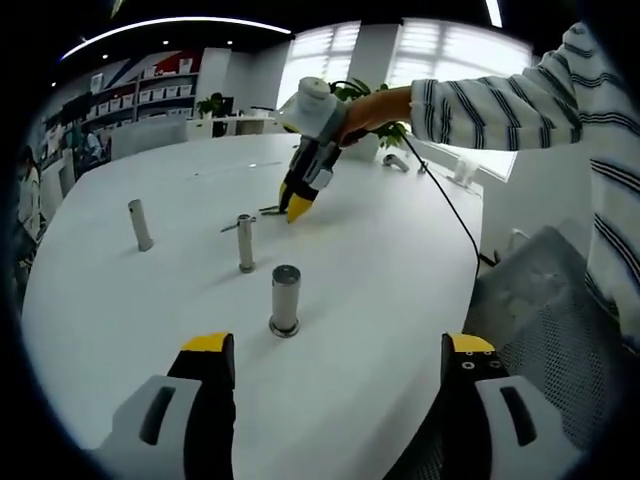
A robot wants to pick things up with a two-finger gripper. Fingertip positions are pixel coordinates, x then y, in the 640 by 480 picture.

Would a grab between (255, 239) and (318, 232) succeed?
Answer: No

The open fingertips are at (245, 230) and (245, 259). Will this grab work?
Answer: Yes

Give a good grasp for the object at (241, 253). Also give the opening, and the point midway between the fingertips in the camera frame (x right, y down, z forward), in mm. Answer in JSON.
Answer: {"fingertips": [[216, 256], [270, 237]], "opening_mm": 63, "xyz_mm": [-89, 2, 197]}

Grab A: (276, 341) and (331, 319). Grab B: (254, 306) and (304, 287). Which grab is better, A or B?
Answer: B

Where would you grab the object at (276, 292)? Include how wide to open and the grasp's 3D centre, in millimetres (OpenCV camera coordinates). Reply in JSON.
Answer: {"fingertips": [[265, 296], [306, 307]], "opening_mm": 33, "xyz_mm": [-36, 43, 154]}

